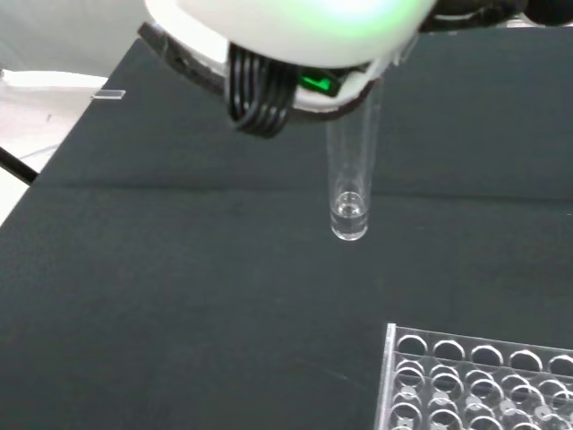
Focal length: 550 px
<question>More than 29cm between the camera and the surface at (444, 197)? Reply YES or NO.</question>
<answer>YES</answer>
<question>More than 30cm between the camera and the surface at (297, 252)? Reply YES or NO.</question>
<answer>YES</answer>
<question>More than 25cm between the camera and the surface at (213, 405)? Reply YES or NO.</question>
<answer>YES</answer>
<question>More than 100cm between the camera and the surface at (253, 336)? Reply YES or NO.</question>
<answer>NO</answer>
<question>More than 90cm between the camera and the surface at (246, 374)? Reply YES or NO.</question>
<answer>NO</answer>
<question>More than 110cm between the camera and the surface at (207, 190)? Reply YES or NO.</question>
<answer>NO</answer>
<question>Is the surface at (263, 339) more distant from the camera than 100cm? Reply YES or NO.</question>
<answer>NO</answer>
